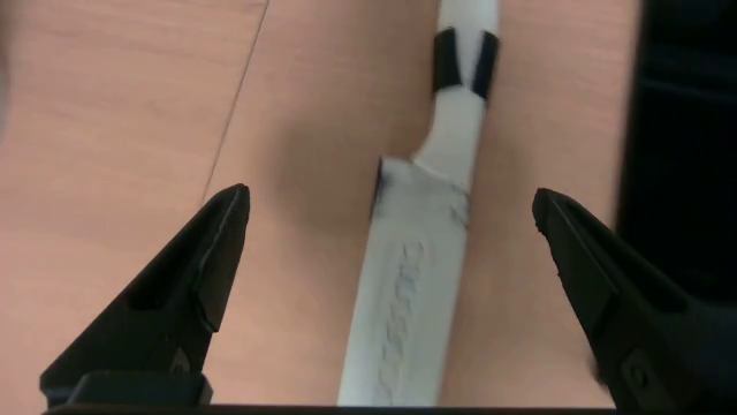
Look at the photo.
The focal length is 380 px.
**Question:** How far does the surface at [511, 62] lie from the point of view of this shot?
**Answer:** 20.2 cm

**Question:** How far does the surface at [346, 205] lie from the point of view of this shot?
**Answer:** 19.6 cm

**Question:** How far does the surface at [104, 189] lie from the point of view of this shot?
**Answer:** 20.4 cm

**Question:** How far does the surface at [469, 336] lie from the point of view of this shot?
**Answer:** 18.1 cm

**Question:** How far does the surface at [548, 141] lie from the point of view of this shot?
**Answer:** 19.6 cm

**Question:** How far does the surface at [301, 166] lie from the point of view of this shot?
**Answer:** 20.2 cm

